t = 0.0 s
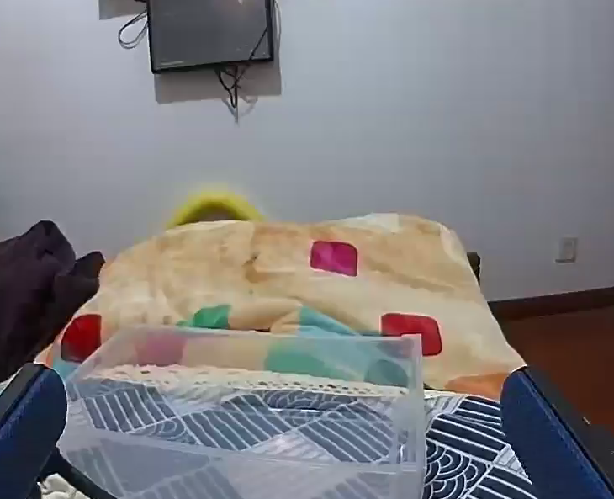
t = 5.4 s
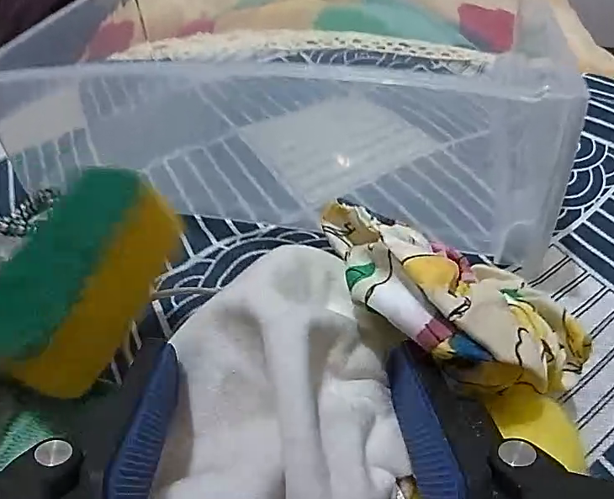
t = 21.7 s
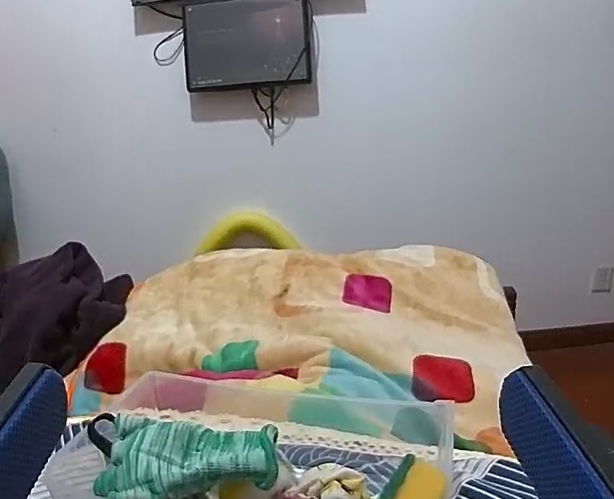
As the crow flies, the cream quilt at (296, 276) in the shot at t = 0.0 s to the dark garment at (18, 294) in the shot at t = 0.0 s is 0.481m.
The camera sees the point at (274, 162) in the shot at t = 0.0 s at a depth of 1.682m.
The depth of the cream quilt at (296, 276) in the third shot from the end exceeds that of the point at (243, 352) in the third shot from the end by 0.327m.
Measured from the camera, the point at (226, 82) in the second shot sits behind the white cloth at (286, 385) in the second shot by 0.057m.
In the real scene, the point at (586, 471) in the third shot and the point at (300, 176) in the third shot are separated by 1.605m, point to point.
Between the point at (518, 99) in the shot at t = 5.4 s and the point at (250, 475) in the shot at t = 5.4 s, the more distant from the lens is the point at (518, 99) in the shot at t = 5.4 s.
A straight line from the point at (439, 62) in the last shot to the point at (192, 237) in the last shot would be 0.997m long.
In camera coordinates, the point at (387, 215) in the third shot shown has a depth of 1.678m.
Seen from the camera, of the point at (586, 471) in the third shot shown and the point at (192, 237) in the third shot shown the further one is the point at (192, 237) in the third shot shown.
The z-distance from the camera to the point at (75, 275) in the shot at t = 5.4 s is 0.118m.
